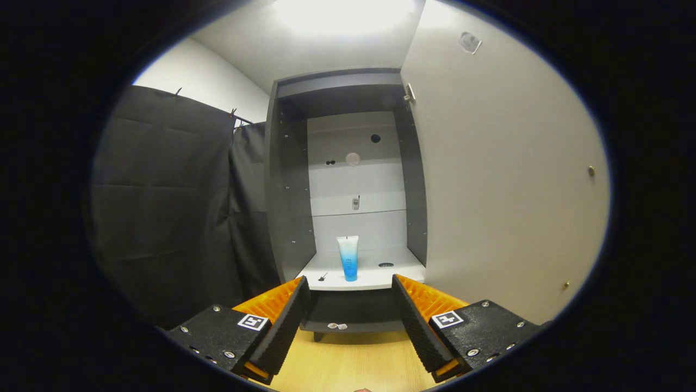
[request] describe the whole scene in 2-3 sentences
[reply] A fisheye view shows a tall grey cabinet with its door swung open to the right and a blue and white tube standing on a white shelf inside. Black curtains hang on the left and a bright light shines from the ceiling. Two black and orange gripper jaws with square black and white markers reach in from the bottom, above a light wood-look surface.
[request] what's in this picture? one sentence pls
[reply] A gripper's two jaws point toward an open grey cabinet with a blue and white tube standing on its shelf.
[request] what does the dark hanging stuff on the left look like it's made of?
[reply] It looks like black fabric.
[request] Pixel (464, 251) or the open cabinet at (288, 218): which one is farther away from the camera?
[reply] The open cabinet at (288, 218).
